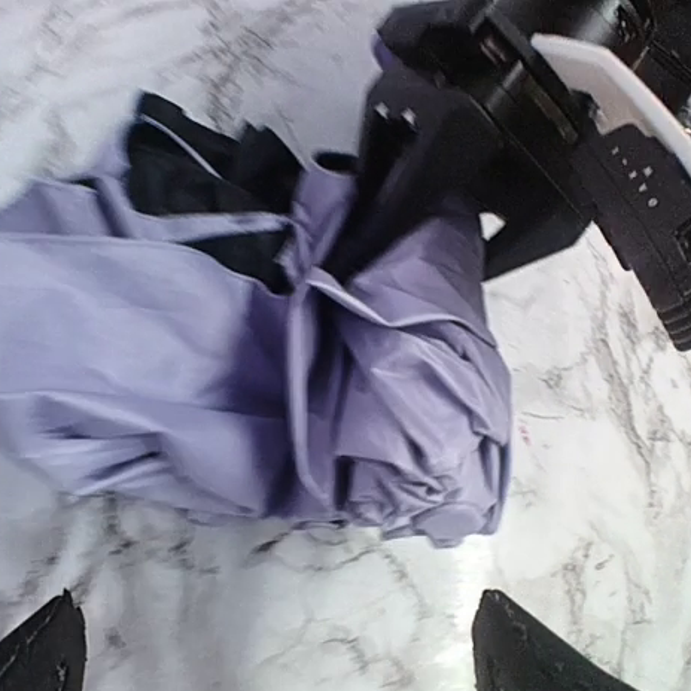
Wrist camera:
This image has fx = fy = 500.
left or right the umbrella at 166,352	left
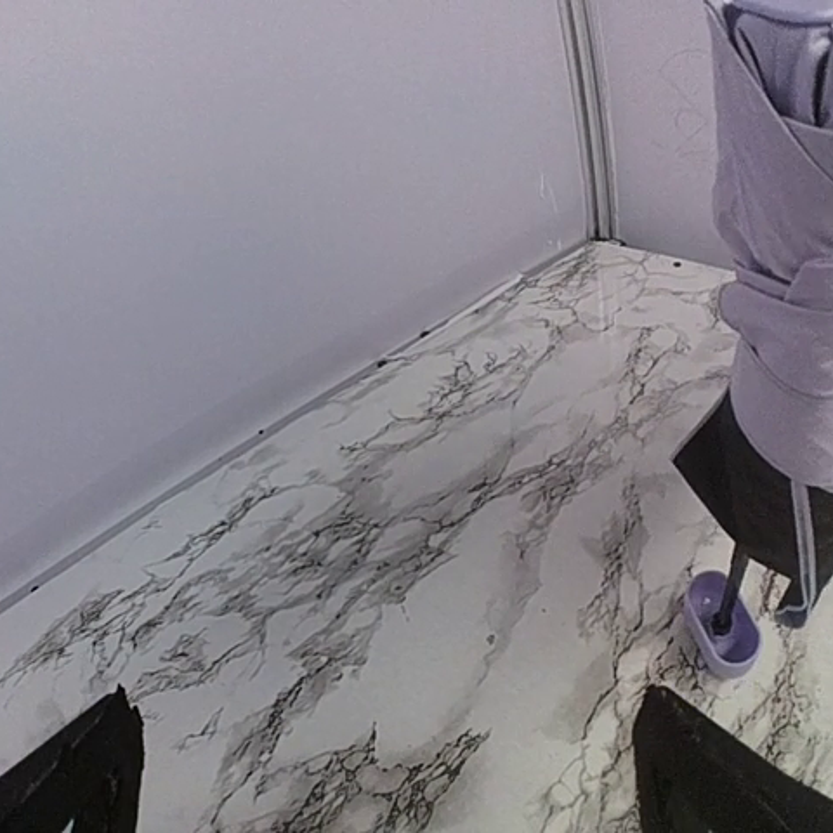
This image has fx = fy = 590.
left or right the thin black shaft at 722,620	right
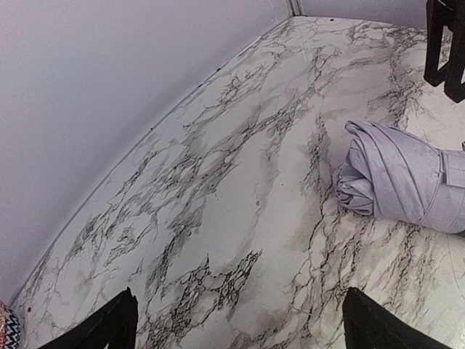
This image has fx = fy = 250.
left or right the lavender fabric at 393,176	right
